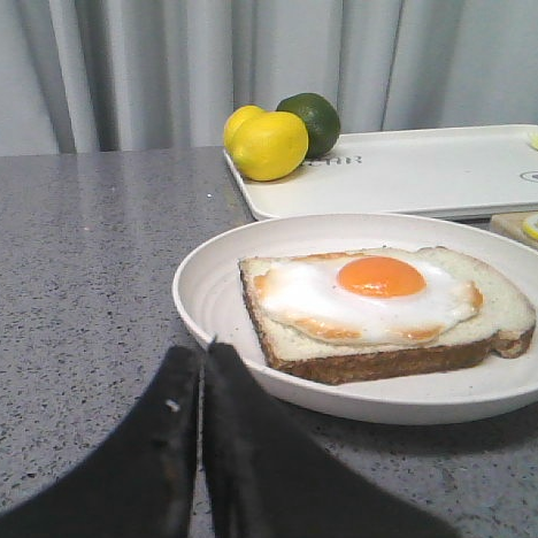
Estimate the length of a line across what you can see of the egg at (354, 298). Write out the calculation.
Actual size ≈ 10.8 cm
Edge pixels: (259, 298), (482, 298)
Apparent size = 482 - 259 = 223 px
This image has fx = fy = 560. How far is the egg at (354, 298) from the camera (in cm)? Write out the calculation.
Depth = focal length × actual size / apparent size = 560 × 10.8 / 223 = 27.1 cm
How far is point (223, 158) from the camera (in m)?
0.641
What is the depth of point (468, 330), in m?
0.256
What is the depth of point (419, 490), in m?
0.198
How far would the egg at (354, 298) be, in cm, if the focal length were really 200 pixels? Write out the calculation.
Depth = focal length × actual size / apparent size = 200 × 10.8 / 223 = 9.7 cm
